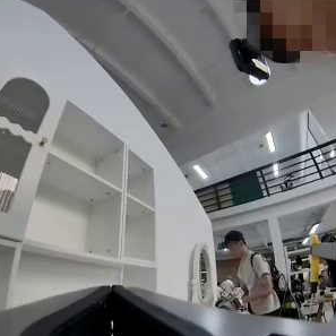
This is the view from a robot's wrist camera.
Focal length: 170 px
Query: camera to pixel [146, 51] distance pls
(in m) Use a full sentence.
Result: Measured from the camera, pixel [146, 51] is 4.350 m away.
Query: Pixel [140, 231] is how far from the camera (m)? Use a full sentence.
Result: The distance from the camera to pixel [140, 231] is 0.947 m.
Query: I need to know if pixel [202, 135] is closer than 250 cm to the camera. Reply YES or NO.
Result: NO
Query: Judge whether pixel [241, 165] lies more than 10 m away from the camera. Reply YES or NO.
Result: NO
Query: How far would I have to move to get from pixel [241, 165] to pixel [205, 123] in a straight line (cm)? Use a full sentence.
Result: The distance separating pixel [241, 165] and pixel [205, 123] is roughly 176.3 cm.
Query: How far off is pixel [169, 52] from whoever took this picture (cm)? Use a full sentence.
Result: Pixel [169, 52] appears at a camera distance of 446.9 cm.
